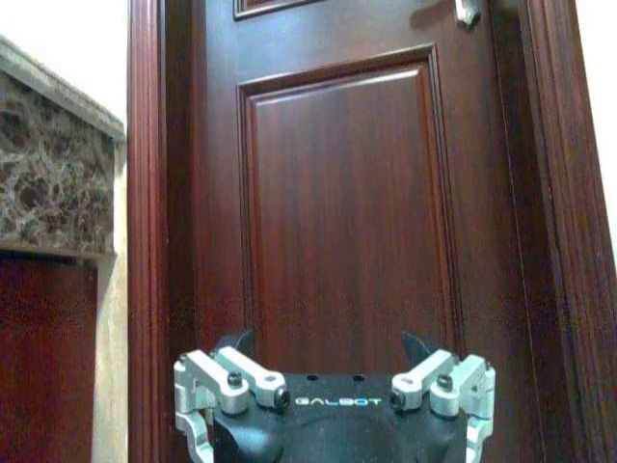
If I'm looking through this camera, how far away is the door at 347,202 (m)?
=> 0.702 meters
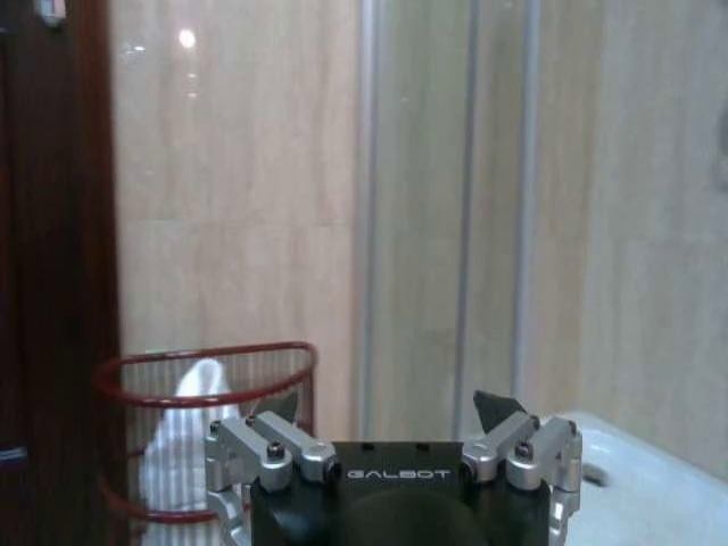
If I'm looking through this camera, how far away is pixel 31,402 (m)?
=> 0.803 meters
